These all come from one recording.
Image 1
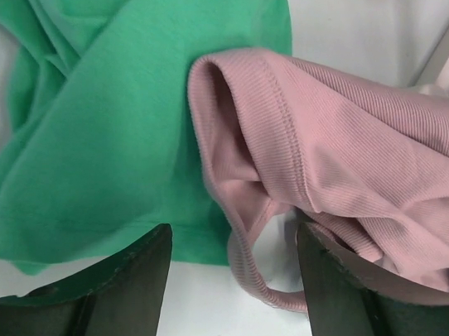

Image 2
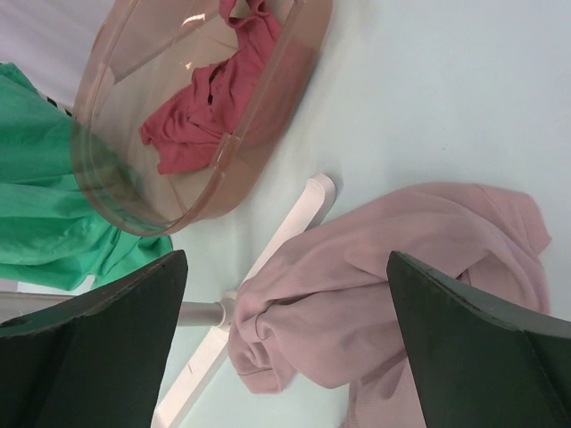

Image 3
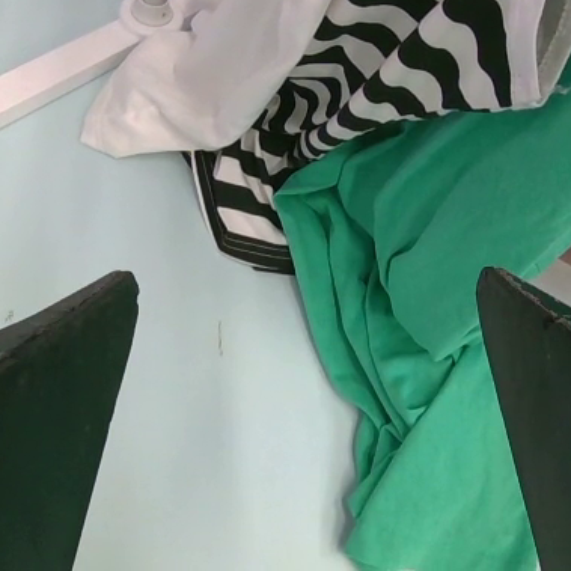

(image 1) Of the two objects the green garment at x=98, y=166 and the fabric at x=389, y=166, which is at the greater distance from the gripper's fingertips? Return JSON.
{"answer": "fabric"}
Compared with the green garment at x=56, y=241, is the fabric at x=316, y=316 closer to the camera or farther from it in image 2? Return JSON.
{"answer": "closer"}
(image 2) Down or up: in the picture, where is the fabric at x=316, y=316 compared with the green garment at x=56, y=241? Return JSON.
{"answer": "down"}
